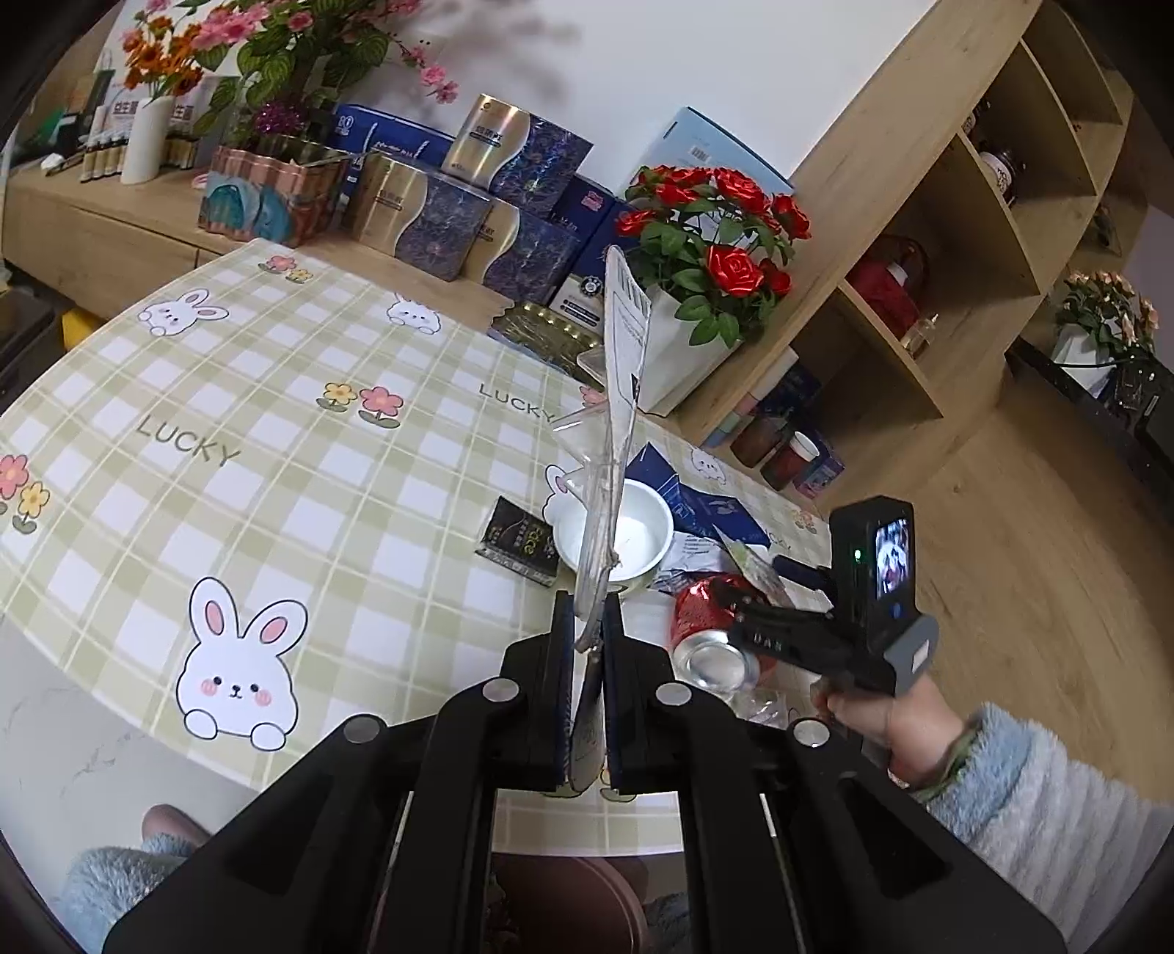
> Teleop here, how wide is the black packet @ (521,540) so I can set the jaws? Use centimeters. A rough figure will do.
Best guess: 6 cm.
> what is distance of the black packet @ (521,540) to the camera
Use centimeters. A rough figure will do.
Around 34 cm.
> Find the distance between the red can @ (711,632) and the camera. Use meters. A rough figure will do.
About 0.30 m.
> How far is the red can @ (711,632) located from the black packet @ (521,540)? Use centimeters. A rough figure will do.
About 16 cm.
